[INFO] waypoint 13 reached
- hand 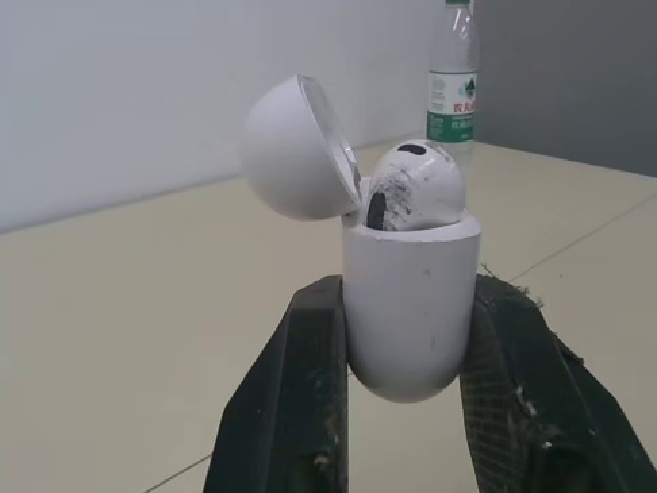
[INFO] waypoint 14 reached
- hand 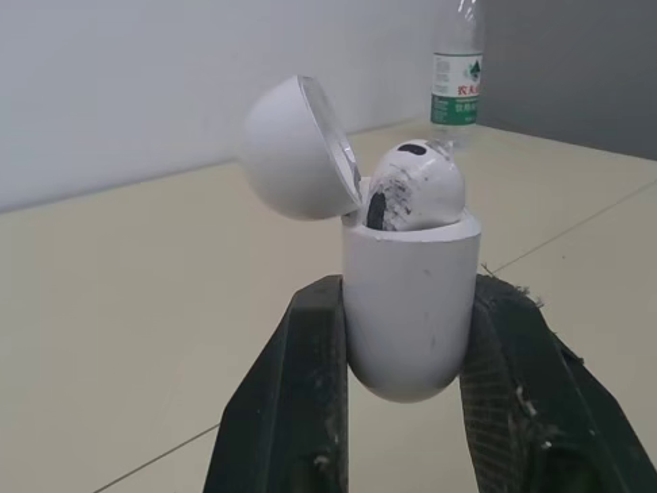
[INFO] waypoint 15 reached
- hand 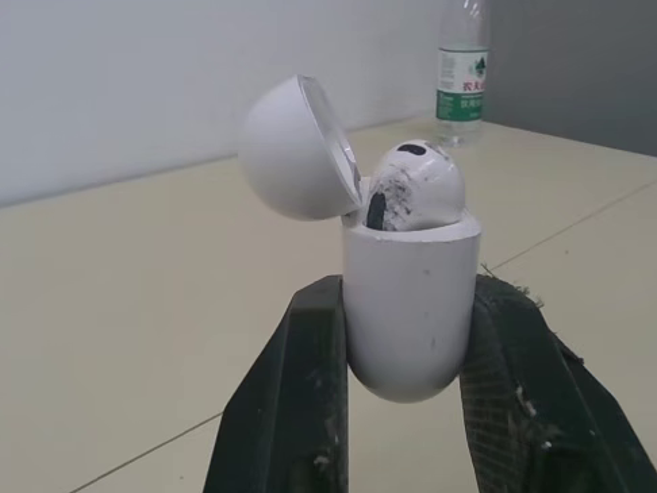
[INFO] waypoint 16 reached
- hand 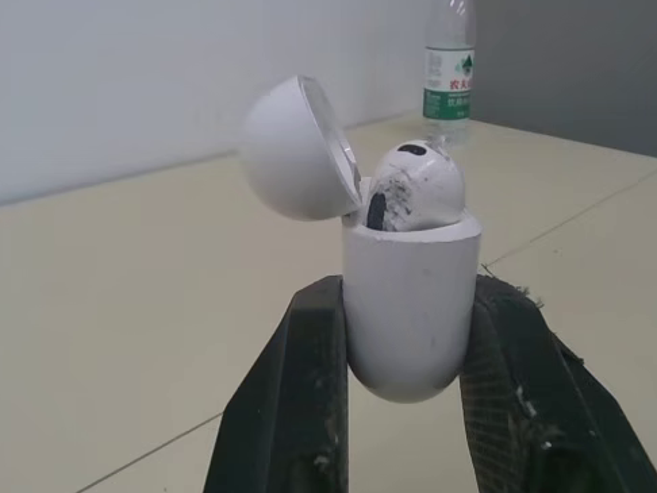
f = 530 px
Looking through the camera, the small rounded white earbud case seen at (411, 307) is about 7.4 cm away.
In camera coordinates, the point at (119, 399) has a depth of 27.9 cm.
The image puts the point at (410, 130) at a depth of 79.2 cm.
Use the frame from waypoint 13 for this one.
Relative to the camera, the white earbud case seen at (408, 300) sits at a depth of 7.4 cm.
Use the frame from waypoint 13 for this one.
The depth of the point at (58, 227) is 54.6 cm.
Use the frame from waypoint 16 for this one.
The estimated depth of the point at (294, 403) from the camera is 6.4 cm.
